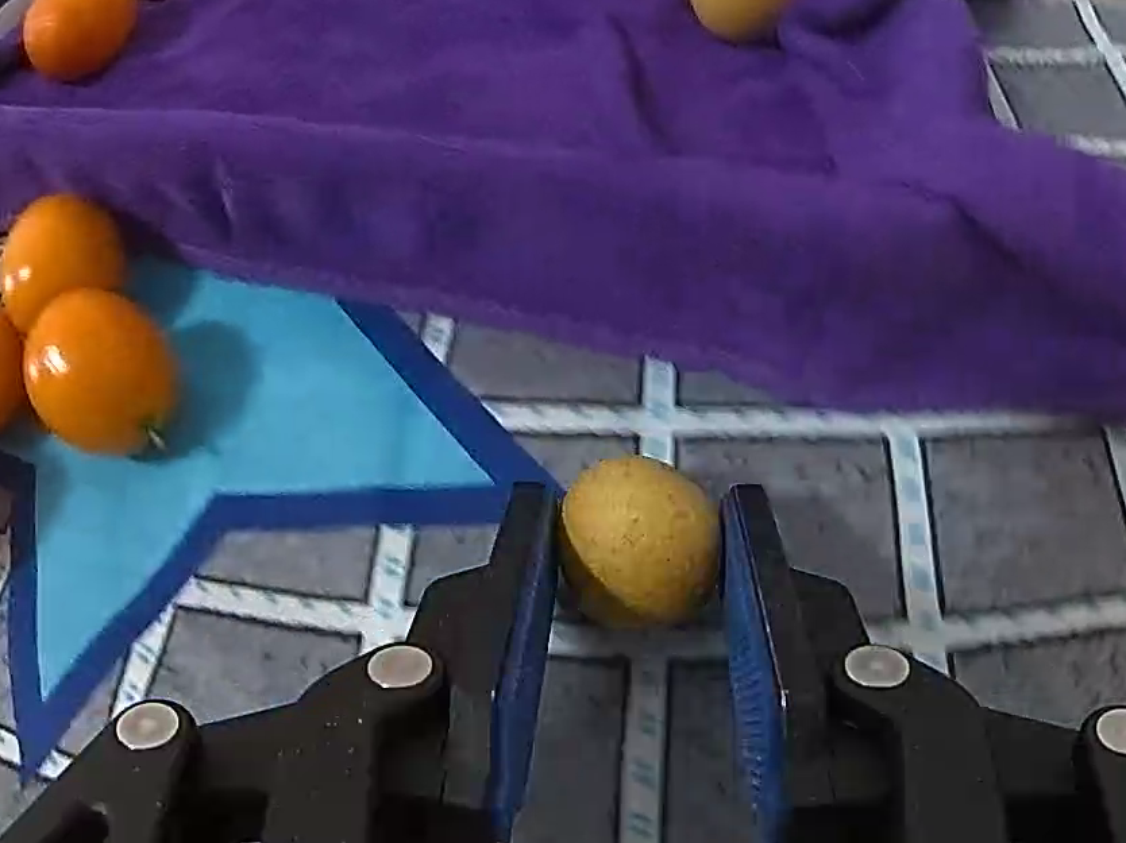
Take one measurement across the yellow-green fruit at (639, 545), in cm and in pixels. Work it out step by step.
Physical size ≈ 2.4 cm
Opposite edges: (639, 456), (639, 627)
Apparent size = 627 - 456 = 171 px
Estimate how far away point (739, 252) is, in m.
0.131
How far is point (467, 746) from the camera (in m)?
0.067
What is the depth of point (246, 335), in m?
0.157
